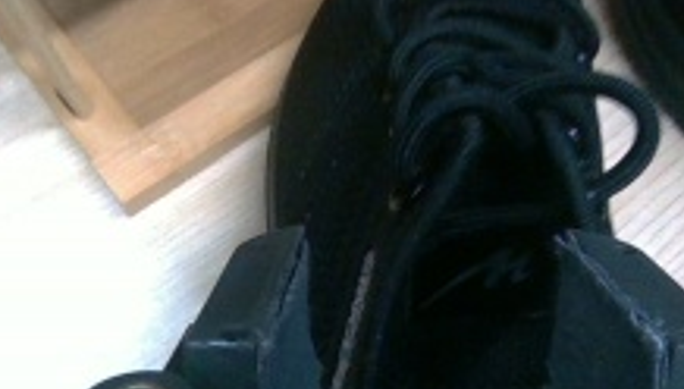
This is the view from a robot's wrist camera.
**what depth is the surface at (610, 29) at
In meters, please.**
The surface at (610, 29) sits about 0.274 m away.

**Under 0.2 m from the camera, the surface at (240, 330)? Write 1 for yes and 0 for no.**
1

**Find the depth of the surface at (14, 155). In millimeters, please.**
Around 249 mm.

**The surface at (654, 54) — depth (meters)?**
It's roughly 0.254 m from the lens.

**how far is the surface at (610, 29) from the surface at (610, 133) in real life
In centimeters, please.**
That's roughly 4.8 cm.

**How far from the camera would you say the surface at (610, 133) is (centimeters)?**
Depth: 25.3 cm.

